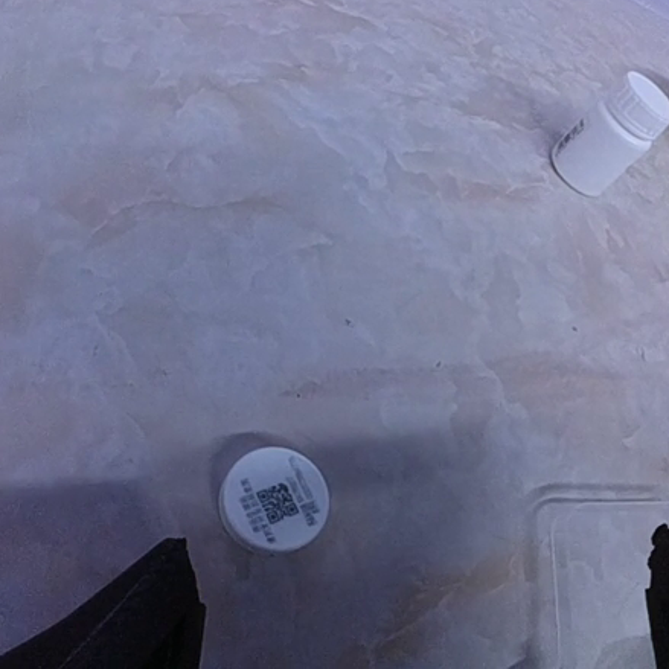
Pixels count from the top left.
Which side of the image would the small white cap at (x=639, y=105) move toward on its way to the round white bottle cap at (x=273, y=497), the left or the right?
A) left B) right
Answer: A)
Ignoring horizontal offset, is the round white bottle cap at (x=273, y=497) down or up from the small white cap at (x=639, y=105) in the frame?
A) down B) up
Answer: A)
Does forward motion of 300 mm put the gripper's fingertips on the near side of the point level with the small white cap at (x=639, y=105)?
A) Yes B) No
Answer: B)
If the robot picked up the round white bottle cap at (x=273, y=497) and carried it to the small white cap at (x=639, y=105), would that object end up farther from the camera or closer to it than where it started?
A) closer B) farther
Answer: B)
